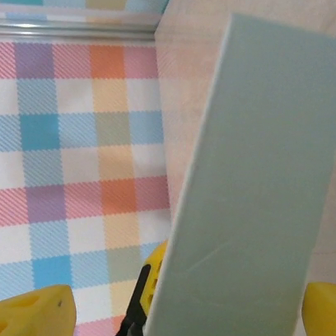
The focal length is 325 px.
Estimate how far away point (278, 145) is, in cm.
9.7
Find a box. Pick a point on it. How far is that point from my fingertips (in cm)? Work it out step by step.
Where the fingertips would meet: at (187, 300), depth ≈ 9.3 cm
Box: at (260, 193), depth ≈ 9.5 cm
Ahead = object depth - fingertip depth = 9.5 - 9.3 = 0.2 cm
Right of the fingertips ≈ 2.2 cm
Down from the fingertips ≈ -3.0 cm
Total distance = sqrt(ahead^2 + right^2 + down^2) = sqrt(0.2^2 + 2.2^2 + (-3.0)^2) = 3.7 cm
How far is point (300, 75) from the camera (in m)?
0.098
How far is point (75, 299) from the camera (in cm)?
79.7
